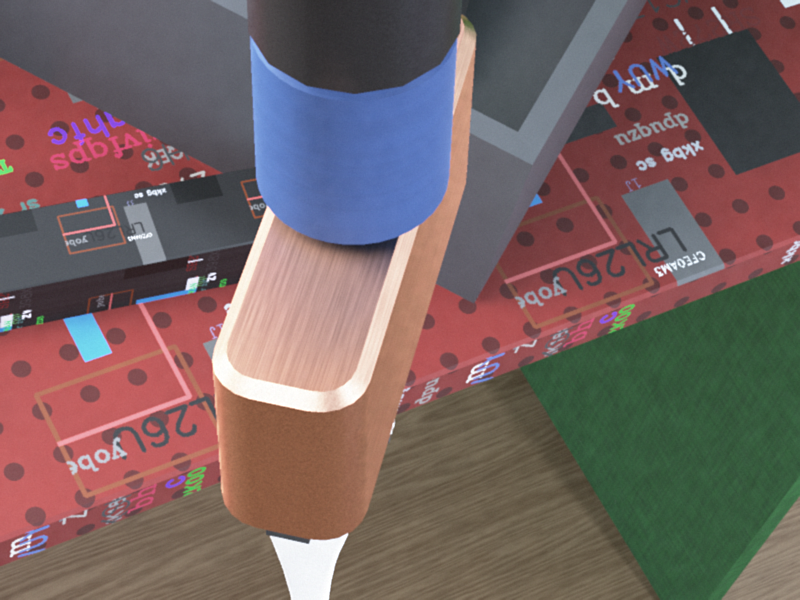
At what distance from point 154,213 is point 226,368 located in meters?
0.560

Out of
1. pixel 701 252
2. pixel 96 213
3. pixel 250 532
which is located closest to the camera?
pixel 96 213

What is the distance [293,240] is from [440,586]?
4.062ft

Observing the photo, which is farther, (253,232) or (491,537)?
(491,537)

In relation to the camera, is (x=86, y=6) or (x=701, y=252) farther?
(x=701, y=252)

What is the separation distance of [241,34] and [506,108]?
0.638 feet

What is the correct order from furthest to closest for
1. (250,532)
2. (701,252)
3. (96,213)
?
(250,532)
(701,252)
(96,213)

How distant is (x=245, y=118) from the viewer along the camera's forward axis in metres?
1.071

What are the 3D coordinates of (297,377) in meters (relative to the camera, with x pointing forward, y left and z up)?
(0.494, 0.023, -0.017)

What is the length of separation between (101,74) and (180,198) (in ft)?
0.286

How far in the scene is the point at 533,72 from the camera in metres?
1.184

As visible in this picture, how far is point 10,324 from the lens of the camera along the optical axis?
40.79 inches

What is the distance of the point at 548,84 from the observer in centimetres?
102.8

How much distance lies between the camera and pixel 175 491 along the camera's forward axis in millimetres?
1035

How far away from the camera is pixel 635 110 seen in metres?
1.187

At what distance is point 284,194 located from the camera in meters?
0.509

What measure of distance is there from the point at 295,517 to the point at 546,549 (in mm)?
1257

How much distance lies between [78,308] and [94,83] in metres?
0.127

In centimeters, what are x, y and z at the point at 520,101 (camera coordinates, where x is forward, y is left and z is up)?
(117.1, -6.4, 10.5)

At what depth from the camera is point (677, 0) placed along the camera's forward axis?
48.65 inches

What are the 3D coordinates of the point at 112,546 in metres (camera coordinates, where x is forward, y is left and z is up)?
(1.696, 0.221, -0.190)

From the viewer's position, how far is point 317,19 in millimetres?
458
